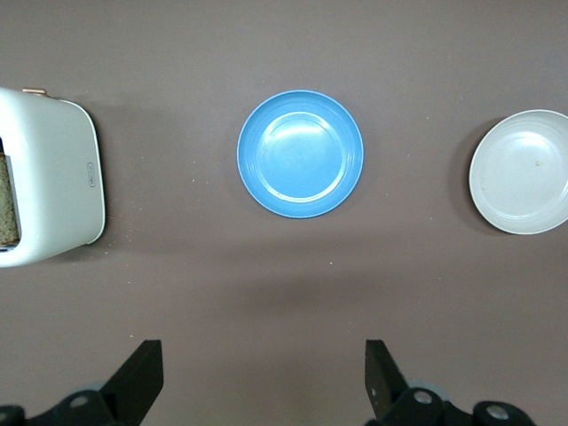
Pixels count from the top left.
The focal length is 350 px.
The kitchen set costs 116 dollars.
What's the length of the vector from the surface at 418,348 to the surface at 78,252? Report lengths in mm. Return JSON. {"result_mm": 626}
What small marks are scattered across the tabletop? Small pale specks, like crumbs, are scattered across it.
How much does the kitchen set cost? The kitchen set costs 116 dollars.
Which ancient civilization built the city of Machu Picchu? The Inca civilization built Machu Picchu.
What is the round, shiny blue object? It is a plate.
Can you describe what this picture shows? A white toaster holding bread, a blue plate and a white dish sit on a grey-brown surface, with two black gripper fingers at the bottom edge.
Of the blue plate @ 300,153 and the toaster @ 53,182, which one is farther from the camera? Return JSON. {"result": "blue plate"}
